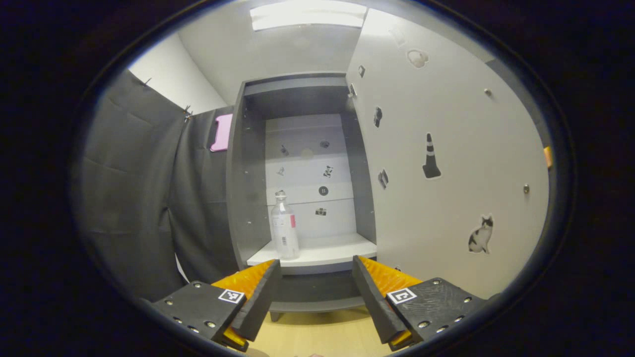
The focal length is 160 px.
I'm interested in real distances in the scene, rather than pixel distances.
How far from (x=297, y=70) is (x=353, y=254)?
238.8 centimetres

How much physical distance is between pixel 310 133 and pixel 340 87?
292 millimetres

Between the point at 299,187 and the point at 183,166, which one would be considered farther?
the point at 183,166

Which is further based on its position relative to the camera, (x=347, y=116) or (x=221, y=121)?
(x=221, y=121)

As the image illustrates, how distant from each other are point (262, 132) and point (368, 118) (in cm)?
47.4

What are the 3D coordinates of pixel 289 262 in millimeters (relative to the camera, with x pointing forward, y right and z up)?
(344, -68, -230)

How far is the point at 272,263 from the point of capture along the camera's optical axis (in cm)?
13.1

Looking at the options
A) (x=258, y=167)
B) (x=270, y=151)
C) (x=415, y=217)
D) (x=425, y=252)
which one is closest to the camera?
(x=425, y=252)

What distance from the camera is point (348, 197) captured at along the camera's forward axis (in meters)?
0.632

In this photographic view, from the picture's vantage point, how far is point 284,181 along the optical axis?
0.644m

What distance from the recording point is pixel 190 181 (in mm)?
765

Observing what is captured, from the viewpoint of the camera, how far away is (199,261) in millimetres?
671

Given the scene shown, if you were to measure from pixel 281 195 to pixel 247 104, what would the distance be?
37.8 cm

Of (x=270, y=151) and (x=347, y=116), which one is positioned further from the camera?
(x=270, y=151)

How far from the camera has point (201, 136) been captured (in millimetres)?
848

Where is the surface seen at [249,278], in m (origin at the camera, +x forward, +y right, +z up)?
(0.096, -0.054, -0.089)

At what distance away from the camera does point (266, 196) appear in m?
0.627

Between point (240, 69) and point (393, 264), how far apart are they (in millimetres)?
2565

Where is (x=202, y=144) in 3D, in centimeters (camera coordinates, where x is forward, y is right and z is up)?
(83.4, -76.7, 27.9)

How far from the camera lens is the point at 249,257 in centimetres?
35.6

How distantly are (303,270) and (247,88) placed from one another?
2.675 ft

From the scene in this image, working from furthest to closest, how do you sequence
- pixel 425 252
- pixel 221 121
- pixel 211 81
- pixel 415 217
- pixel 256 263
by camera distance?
pixel 211 81, pixel 221 121, pixel 256 263, pixel 415 217, pixel 425 252

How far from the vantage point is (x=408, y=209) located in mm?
221
